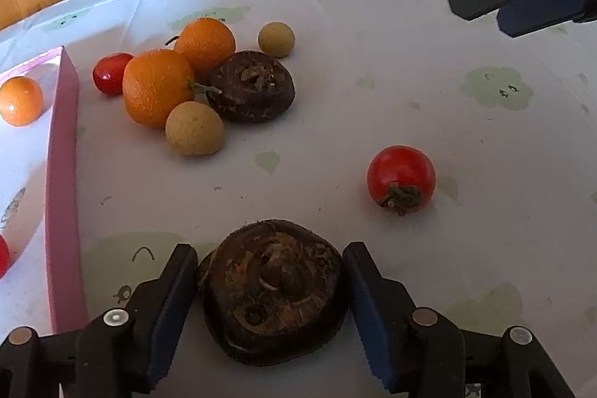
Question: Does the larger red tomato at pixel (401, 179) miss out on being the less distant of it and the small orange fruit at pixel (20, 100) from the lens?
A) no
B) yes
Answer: A)

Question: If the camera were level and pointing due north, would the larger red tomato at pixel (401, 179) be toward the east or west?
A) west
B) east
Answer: B)

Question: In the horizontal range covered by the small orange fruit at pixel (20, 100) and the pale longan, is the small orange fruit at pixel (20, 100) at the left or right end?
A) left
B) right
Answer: A)

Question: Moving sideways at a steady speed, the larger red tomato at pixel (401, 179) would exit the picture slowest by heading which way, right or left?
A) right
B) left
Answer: B)

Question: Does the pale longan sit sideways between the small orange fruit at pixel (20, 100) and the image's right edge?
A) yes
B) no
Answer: A)

